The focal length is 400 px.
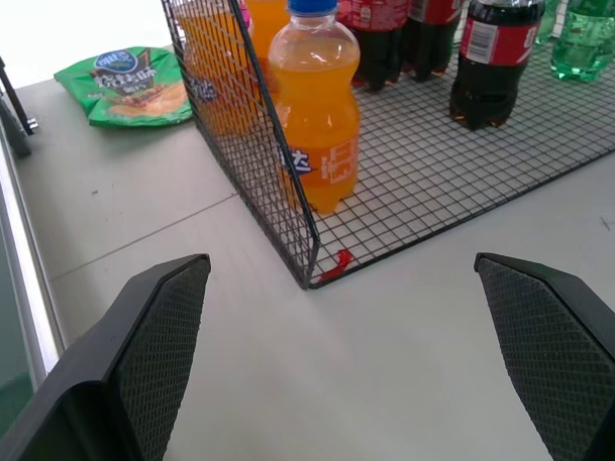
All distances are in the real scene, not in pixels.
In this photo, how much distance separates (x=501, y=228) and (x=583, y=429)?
240 mm

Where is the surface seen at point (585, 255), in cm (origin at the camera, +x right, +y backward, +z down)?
(18.5, -26.2, 1.7)

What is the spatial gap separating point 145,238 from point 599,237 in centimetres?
32.7

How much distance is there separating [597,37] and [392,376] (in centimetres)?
42.2

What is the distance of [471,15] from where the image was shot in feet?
1.072

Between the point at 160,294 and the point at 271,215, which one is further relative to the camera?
the point at 271,215

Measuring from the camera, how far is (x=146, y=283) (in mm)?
79

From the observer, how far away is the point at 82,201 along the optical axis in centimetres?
33.9

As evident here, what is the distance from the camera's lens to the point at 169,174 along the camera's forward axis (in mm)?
359

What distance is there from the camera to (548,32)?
50.1cm

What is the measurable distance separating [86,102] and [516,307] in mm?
467

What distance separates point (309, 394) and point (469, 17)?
0.321 metres

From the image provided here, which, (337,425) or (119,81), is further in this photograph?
(119,81)

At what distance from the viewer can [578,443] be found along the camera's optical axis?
6.6 centimetres

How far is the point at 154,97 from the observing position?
0.452 m

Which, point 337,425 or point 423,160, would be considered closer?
point 337,425

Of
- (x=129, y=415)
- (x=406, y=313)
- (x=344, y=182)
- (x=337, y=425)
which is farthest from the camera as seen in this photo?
(x=344, y=182)

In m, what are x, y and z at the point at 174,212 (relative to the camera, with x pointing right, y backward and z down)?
(-0.108, -0.321, -0.015)

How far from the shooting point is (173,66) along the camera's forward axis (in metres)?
0.488

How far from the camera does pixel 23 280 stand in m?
0.182

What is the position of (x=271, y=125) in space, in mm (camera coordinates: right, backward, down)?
(-18, -193, -51)

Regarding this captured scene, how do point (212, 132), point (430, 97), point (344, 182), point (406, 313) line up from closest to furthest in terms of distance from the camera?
point (406, 313), point (344, 182), point (212, 132), point (430, 97)

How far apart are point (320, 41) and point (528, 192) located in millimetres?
204
